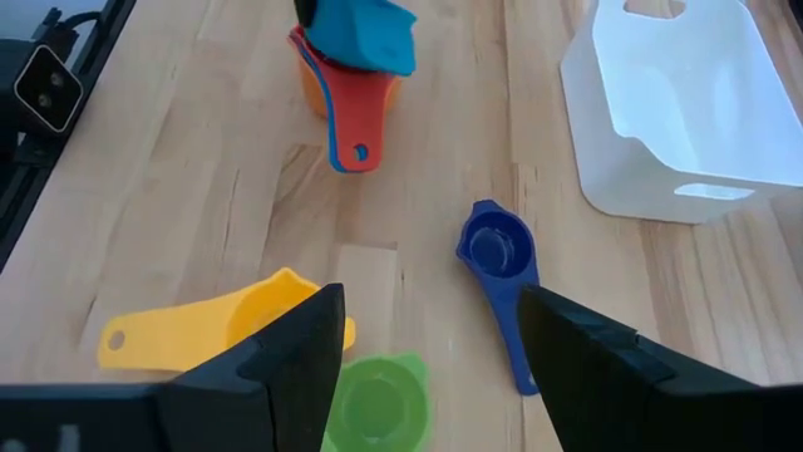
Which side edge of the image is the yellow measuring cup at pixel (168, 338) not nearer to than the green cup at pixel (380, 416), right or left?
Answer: Right
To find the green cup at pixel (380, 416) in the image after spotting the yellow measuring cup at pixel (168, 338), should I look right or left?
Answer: Right
